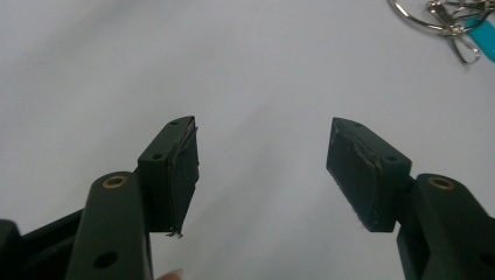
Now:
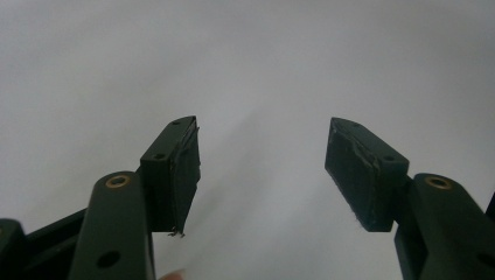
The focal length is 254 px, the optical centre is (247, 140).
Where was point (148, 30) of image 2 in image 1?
[145, 72]
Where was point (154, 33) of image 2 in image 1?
[151, 74]
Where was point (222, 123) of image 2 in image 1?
[222, 166]
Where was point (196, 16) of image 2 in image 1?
[192, 50]
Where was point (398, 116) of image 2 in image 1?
[413, 141]
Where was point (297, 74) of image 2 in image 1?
[299, 103]
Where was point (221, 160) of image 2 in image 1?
[223, 207]
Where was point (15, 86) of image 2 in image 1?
[24, 145]
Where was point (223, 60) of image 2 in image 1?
[221, 96]
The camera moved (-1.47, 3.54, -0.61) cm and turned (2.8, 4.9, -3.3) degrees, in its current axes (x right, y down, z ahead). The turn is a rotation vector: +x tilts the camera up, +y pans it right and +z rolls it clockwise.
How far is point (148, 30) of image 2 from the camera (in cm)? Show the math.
Same point in image 1: (145, 72)
Lens distortion: small
With the camera's turn undone = (145, 72) rotated by (-2.8, -4.9, 3.3) degrees = (124, 76)
Disparity in y = 76 - 30 = 46 px
Pixels from centre = 76 - 140 = -64 px
Depth = (focal length * move down - pixels from centre * move ahead) / disparity = (254 * 3.54 - (-64) * (-0.61)) / 46 = (899.16 - 39.04) / 46 = 860.12 / 46 = 18.7 cm
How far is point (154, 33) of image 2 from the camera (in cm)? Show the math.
Same point in image 1: (151, 74)
Lens distortion: small
With the camera's turn undone = (151, 74) rotated by (-2.8, -4.9, 3.3) degrees = (130, 79)
Disparity in y = 79 - 33 = 46 px
Pixels from centre = 79 - 140 = -61 px
Depth = (focal length * move down - pixels from centre * move ahead) / disparity = (254 * 3.54 - (-61) * (-0.61)) / 46 = (899.16 - 37.21) / 46 = 861.95 / 46 = 18.7 cm
